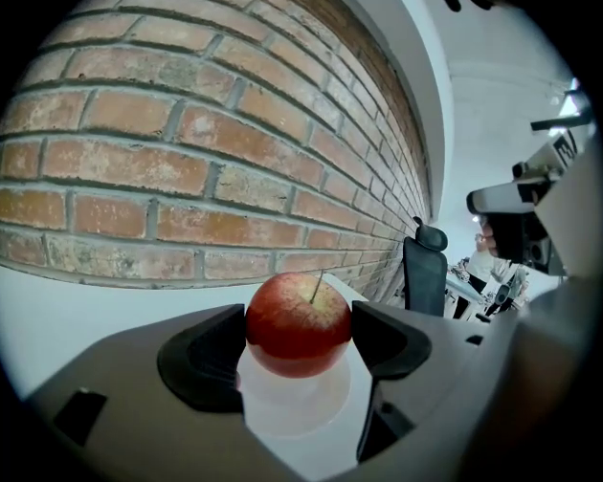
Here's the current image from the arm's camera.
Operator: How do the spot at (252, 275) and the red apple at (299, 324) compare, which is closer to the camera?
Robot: The red apple at (299, 324)
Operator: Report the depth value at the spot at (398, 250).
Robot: 89.6 cm
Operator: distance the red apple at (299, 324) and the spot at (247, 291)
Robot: 17.8 cm
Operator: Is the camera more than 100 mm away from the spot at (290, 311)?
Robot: No
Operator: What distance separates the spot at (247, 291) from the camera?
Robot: 21.7 cm
